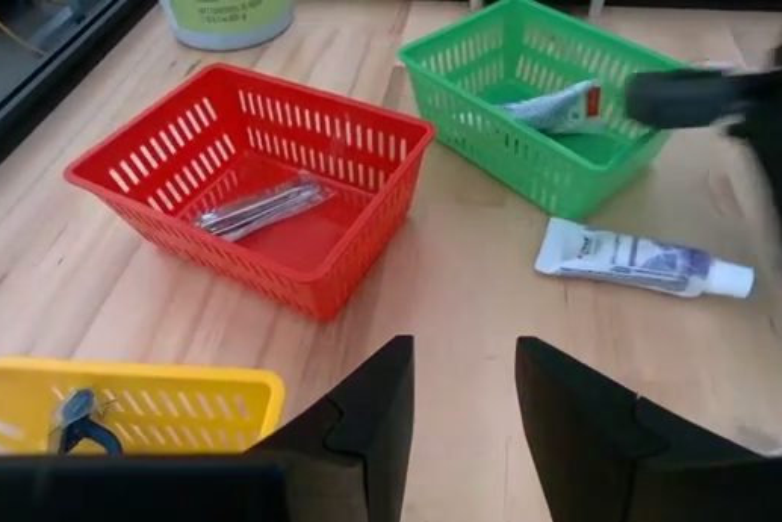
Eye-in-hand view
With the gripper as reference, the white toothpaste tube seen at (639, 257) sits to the right.
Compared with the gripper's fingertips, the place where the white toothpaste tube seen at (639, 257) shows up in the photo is higher.
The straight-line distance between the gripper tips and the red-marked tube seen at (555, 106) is 24.7 cm.
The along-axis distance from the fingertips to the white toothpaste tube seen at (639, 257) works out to 14.0 cm.
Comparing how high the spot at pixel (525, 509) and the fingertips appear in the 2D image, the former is lower.
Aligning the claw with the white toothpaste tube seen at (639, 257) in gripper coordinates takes 9.9 cm to the right and 2.0 cm down.
